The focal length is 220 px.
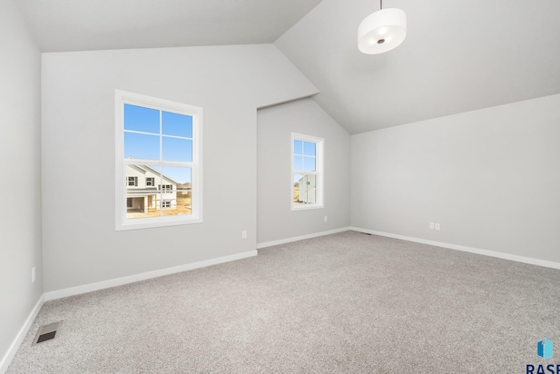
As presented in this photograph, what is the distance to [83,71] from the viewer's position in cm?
232

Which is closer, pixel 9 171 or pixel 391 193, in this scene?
pixel 9 171

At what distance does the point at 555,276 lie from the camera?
2.94 meters

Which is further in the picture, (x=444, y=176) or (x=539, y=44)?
(x=444, y=176)

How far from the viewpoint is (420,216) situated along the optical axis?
4.60 meters

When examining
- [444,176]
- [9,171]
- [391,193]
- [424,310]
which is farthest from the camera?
[391,193]

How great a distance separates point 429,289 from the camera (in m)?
2.55

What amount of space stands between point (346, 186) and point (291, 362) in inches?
186

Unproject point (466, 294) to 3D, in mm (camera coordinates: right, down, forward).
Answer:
(1993, 1151, 2435)

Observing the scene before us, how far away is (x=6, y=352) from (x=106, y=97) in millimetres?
2321

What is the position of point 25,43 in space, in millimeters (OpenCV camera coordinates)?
(-2101, -1190, 1787)

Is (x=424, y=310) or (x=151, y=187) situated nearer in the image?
(x=424, y=310)

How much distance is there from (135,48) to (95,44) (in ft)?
1.38

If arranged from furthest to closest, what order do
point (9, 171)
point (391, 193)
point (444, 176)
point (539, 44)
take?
point (391, 193), point (444, 176), point (539, 44), point (9, 171)

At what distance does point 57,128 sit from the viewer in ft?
7.28

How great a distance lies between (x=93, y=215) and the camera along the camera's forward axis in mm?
2386

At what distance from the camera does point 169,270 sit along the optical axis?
287cm

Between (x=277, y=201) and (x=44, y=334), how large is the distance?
3303 millimetres

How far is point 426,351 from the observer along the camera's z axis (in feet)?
5.23

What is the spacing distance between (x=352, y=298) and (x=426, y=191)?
3282 mm

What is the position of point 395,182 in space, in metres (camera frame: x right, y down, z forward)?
(2.57, -0.09, 5.01)

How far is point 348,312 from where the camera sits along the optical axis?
6.79 ft

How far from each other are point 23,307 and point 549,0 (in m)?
5.59
